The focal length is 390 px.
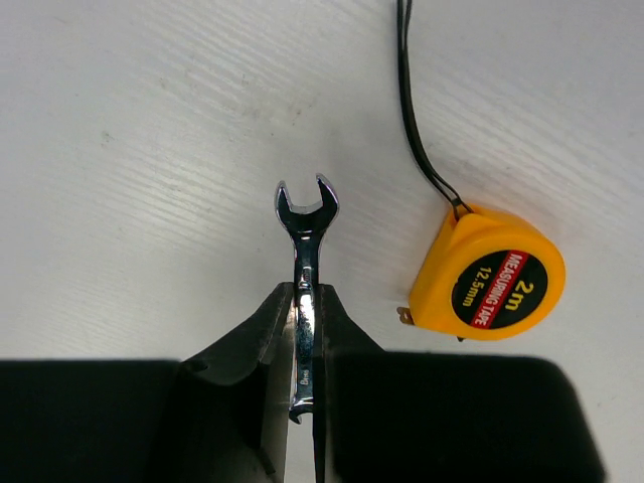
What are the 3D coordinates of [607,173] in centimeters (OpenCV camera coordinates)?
(11.9, -3.0, 16.0)

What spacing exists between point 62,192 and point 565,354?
251 millimetres

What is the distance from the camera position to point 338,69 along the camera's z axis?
0.14 metres

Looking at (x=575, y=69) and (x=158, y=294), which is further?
(x=158, y=294)

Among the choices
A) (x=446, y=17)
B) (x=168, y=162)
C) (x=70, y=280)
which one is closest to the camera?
(x=446, y=17)

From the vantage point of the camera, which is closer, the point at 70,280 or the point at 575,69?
the point at 575,69

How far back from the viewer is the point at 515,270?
6.21 inches

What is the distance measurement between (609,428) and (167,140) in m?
0.16

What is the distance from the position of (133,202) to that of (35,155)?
0.04 metres

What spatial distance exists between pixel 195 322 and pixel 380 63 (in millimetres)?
143

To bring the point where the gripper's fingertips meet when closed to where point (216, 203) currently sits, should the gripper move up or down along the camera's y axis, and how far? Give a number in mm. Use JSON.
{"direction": "up", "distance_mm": 36}

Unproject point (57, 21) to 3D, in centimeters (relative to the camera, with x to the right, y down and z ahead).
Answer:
(-9.2, -8.0, 13.7)

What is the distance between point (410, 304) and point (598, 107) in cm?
10.8

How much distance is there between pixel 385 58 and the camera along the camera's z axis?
0.14 m

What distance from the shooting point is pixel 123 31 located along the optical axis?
139 millimetres

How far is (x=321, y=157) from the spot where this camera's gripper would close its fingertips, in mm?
54

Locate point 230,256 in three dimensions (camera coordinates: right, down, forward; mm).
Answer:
(-39, 4, 178)

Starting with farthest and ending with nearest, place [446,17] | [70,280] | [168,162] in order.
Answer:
[70,280]
[168,162]
[446,17]

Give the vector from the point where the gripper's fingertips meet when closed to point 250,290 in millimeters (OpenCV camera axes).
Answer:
(-27, 3, 36)

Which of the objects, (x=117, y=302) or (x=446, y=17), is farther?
(x=117, y=302)

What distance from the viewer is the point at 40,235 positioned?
0.570 feet

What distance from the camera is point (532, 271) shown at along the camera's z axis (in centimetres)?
15.8

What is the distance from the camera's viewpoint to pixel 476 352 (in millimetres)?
202

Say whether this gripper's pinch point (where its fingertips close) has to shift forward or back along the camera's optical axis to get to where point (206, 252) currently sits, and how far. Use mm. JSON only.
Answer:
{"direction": "forward", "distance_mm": 27}

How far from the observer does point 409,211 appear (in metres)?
0.17

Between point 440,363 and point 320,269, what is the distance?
14.7 centimetres

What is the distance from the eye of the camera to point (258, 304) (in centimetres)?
18.9
